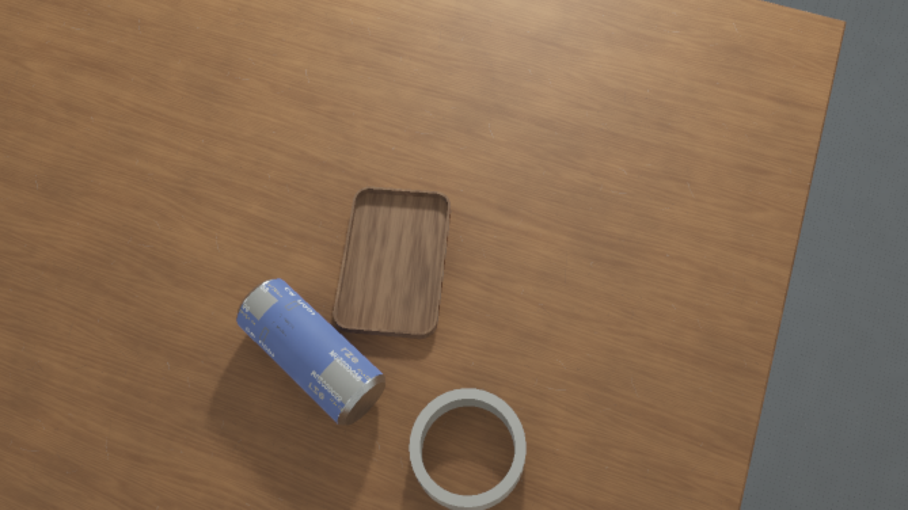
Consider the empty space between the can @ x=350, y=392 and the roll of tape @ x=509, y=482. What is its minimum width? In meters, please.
Around 0.038 meters
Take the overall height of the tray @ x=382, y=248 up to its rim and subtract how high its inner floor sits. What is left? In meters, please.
Around 0.009 meters
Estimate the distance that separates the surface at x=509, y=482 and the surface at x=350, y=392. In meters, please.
Around 0.142 meters
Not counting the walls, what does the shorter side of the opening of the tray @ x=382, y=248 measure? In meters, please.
Around 0.087 meters
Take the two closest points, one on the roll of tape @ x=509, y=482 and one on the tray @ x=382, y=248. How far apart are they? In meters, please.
Around 0.058 meters
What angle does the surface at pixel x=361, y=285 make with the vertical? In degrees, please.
Around 90°
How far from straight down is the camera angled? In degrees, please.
Around 24°
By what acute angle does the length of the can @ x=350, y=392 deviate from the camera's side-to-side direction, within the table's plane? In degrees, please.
Around 43°
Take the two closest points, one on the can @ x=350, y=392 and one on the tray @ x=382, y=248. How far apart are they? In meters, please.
Around 0.010 meters
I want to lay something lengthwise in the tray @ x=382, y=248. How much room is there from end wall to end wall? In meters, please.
Around 0.135 meters
